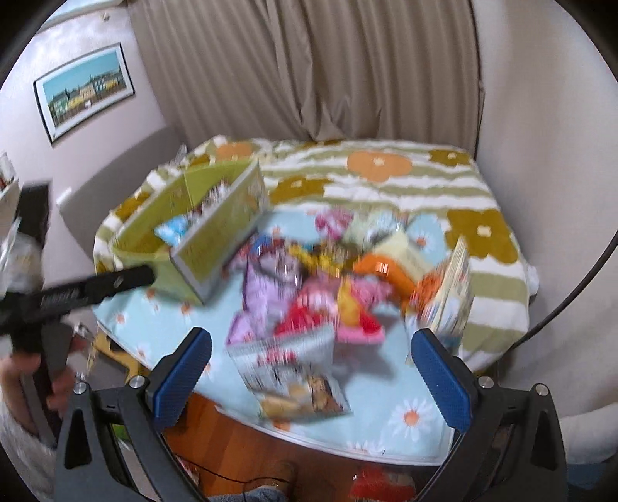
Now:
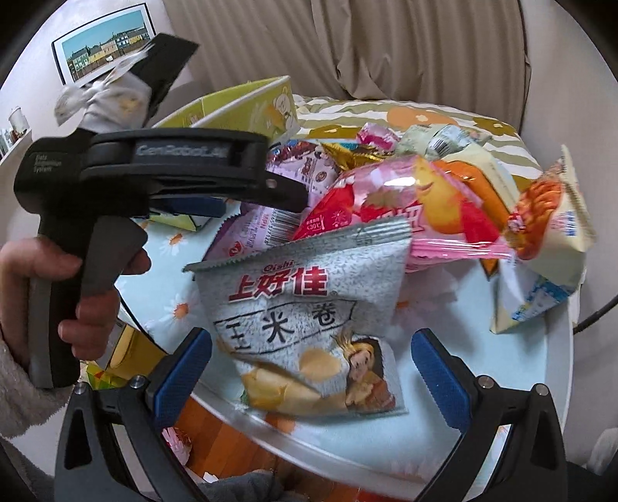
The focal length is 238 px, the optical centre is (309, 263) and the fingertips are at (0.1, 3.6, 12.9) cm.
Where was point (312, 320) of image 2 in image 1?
[292, 371]
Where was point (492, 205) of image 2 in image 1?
[403, 285]
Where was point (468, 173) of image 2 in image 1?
[386, 264]
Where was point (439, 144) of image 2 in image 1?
[373, 235]
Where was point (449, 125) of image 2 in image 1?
[382, 212]
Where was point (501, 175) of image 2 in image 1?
[416, 257]
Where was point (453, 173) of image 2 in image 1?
[375, 267]
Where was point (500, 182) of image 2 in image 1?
[413, 264]
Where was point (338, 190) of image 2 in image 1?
[299, 302]
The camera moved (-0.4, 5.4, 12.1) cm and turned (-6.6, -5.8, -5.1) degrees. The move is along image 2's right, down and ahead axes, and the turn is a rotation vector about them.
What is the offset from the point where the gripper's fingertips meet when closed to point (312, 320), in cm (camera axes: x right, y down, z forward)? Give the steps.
Same point in image 1: (292, 371)
Lens distortion: too large to triangulate
Depth ≈ 10.2 cm
Right of the camera = (x − centre x) × depth ÷ focal length = (312 − 309) × 10.2 ÷ 238 = 0.1 cm
Down from the camera = (y − centre y) × depth ÷ focal length = (320 − 263) × 10.2 ÷ 238 = 2.4 cm
From the fingertips = (right, down, depth) − fingertips = (0.1, 2.4, 10.2) − (0.1, 3.6, 12.9) = (0.0, -1.2, -2.7) cm
Between the fingers? no
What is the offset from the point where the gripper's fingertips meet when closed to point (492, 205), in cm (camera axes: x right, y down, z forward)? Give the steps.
Same point in image 1: (403, 285)
Lens distortion: too large to triangulate
Depth ≈ 14.3 cm
Right of the camera ≈ 14.6 cm
Down from the camera ≈ -4.6 cm
From the fingertips = (right, down, depth) − fingertips = (14.6, -4.6, 14.3) − (0.1, 3.6, 12.9) = (14.5, -8.2, 1.4) cm
Between the fingers? no
